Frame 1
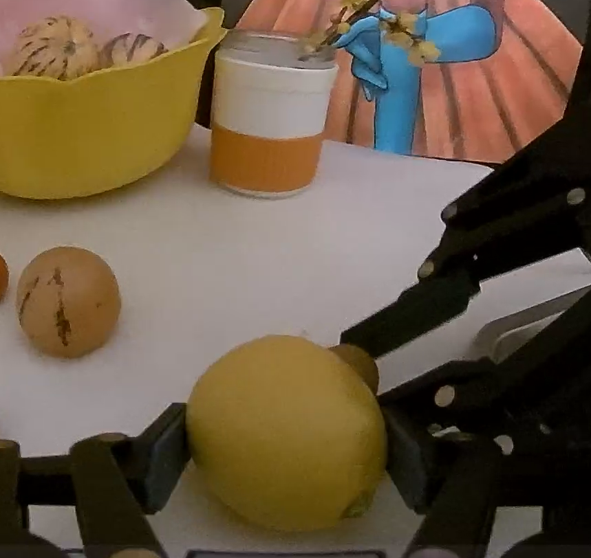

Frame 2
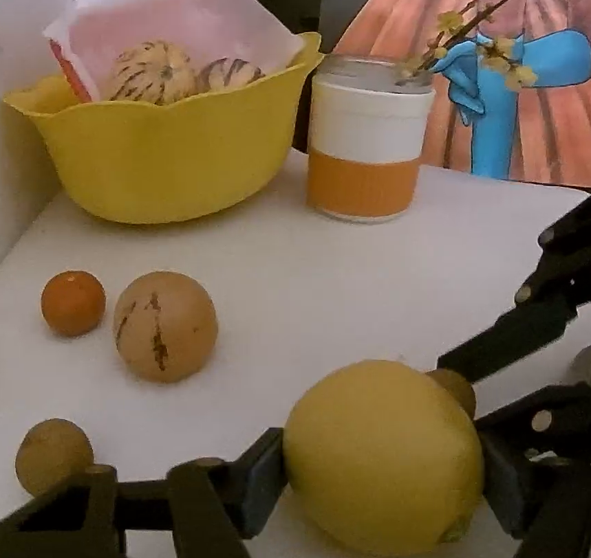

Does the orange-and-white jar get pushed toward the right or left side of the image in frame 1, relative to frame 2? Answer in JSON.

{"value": "left"}

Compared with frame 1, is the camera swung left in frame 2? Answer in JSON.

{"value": "yes"}

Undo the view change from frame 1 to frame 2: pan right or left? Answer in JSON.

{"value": "right"}

